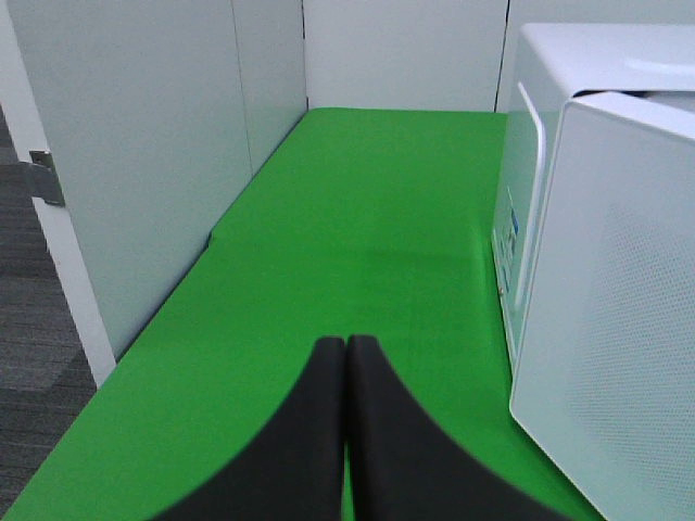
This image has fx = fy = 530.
Is the spot at (269, 493) located more distant from the camera compared to the spot at (368, 81)? Answer yes or no.
Answer: no
between the spot at (173, 430) and the spot at (639, 194) which is further from camera
Answer: spot at (173, 430)
Which sits in front relative to the camera, the spot at (655, 401) or the spot at (176, 420)?
Answer: spot at (655, 401)
Let me know whether the spot at (89, 149) is farther from the camera than 33 cm. Answer yes or no.
Answer: yes
